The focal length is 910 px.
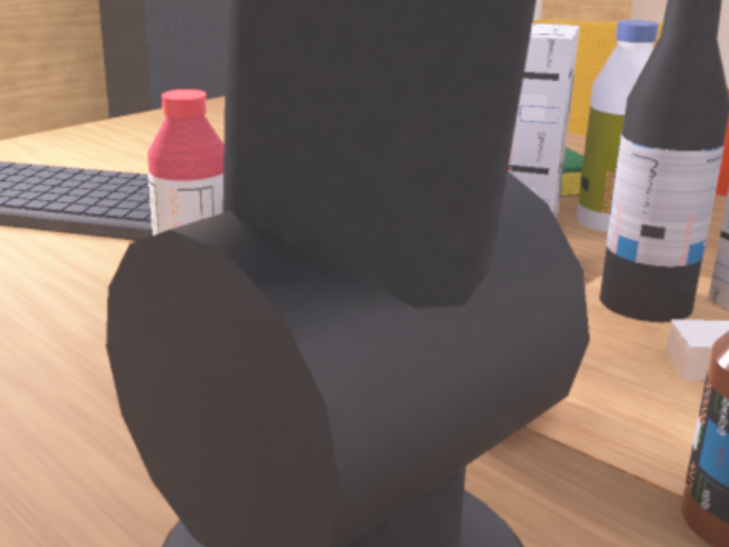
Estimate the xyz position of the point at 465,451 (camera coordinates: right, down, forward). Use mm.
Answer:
(30, 54, 278)

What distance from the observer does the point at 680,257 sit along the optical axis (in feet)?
1.933

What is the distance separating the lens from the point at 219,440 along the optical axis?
0.264 meters

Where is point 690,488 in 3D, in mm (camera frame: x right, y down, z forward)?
(144, 96, 418)

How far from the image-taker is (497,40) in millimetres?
228

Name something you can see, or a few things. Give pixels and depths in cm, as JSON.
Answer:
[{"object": "keyboard", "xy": [23, 197], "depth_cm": 76.2}, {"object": "bottle", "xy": [671, 148], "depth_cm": 56.1}]

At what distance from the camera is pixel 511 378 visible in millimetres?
279

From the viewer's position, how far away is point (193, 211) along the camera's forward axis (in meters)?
0.625

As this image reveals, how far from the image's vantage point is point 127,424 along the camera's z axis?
303mm

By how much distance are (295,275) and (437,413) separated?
2.24 inches

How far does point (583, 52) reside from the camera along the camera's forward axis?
6.141 ft

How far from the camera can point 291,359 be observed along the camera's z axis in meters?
0.228
